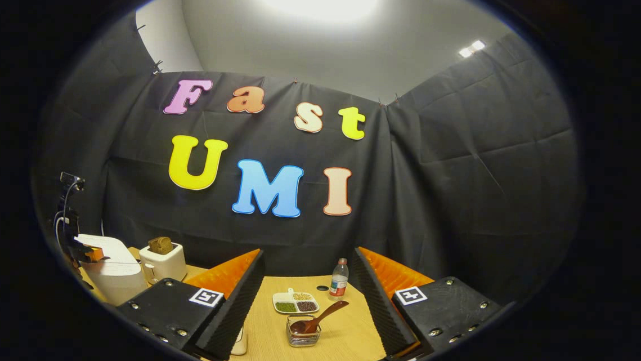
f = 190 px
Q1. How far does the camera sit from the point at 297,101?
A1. About 1.048m.

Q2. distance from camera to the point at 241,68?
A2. About 1.975m.

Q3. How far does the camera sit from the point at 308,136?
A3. About 1.011m.

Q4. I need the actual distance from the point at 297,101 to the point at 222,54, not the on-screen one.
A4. About 1.942m.

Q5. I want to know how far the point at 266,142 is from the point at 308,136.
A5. About 0.248m.

